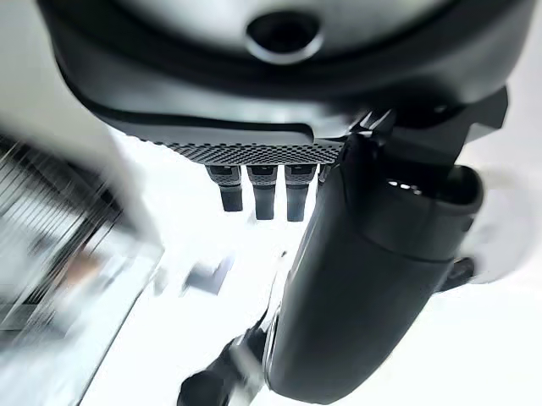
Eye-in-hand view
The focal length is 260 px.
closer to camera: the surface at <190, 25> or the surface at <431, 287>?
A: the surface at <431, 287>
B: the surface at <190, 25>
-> B: the surface at <190, 25>
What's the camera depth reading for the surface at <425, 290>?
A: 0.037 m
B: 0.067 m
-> B: 0.067 m
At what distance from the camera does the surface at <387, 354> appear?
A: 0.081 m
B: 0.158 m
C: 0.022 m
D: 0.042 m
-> A: 0.081 m
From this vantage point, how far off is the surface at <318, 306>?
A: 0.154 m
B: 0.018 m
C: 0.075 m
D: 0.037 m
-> C: 0.075 m
